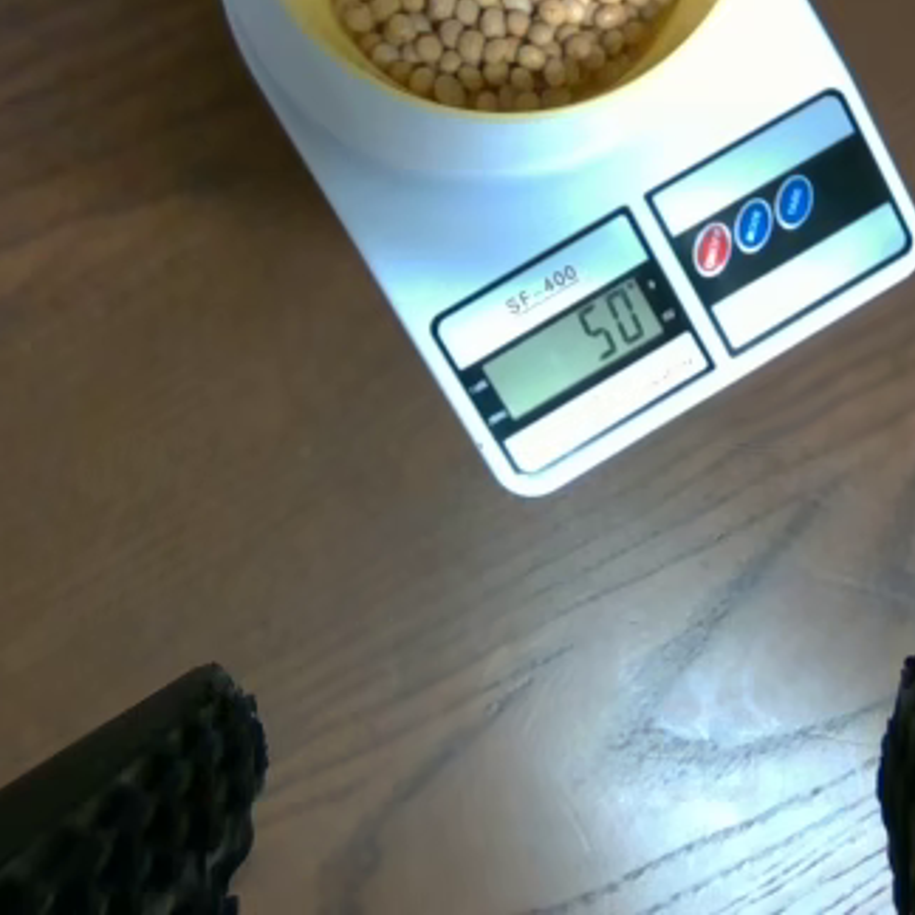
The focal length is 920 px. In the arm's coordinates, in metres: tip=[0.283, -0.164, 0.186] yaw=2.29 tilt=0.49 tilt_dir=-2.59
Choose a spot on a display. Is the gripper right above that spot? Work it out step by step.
Display: at (608, 326)
Where the gripper would land: (524, 531)
Gap right in the image ≈ 0.023 m
Gap up in the image ≈ 0.062 m
Image right, in the arm's axes = (cos(yaw), sin(yaw)) = (cos(2.29), sin(2.29)) = (-0.659, 0.752)
Image up, in the arm's axes = (-sin(yaw), cos(yaw)) = (-0.752, -0.659)
Move = gap right × image right + gap up × image up = 0.023 × (-0.659, 0.752) + 0.062 × (-0.752, -0.659) = (-0.062, -0.024) m
Goal = tip + move = (0.283, -0.164) + (-0.062, -0.024) = (0.221, -0.188) m
Distance to move = √((-0.062)² + (-0.024)²) = 0.066 m
Lined up (within 0.02 m)? 0.066 ≥ 0.02, so no
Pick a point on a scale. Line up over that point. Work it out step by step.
Scale: at (614, 249)
Where the gripper would land: (524, 531)
Gap right in the image ≈ 0.025 m
Gap up in the image ≈ 0.085 m
Image right, in the arm's axes = (cos(yaw), sin(yaw)) = (cos(2.29), sin(2.29)) = (-0.659, 0.752)
Image up, in the arm's axes = (-sin(yaw), cos(yaw)) = (-0.752, -0.659)
Move = gap right × image right + gap up × image up = 0.025 × (-0.659, 0.752) + 0.085 × (-0.752, -0.659) = (-0.080, -0.037) m
Goal = tip + move = (0.283, -0.164) + (-0.080, -0.037) = (0.203, -0.201) m
Distance to move = √((-0.080)² + (-0.037)²) = 0.088 m
Lined up to begin with (within 0.02 m)? 0.088 ≥ 0.02, so no
